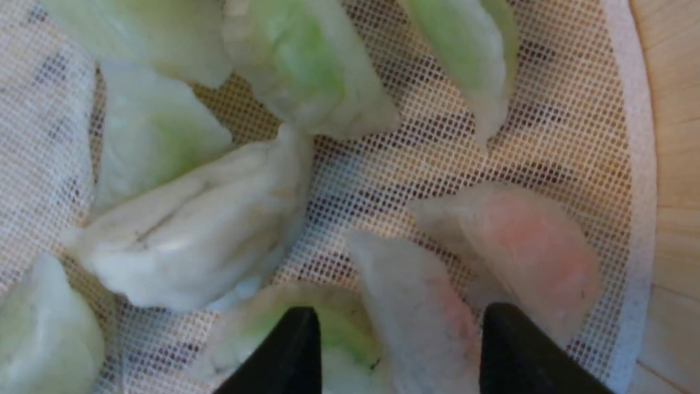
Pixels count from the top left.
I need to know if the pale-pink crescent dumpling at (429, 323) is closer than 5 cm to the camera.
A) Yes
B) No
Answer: B
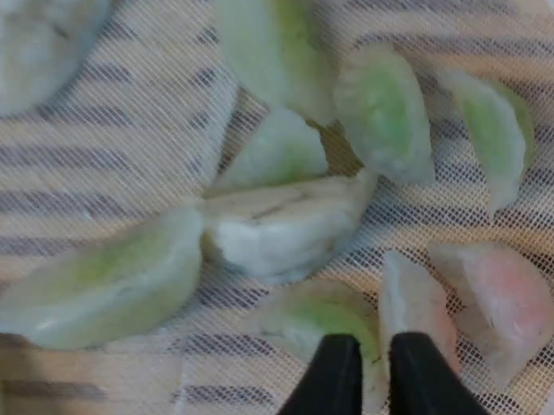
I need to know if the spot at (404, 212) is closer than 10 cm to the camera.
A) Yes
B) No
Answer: B
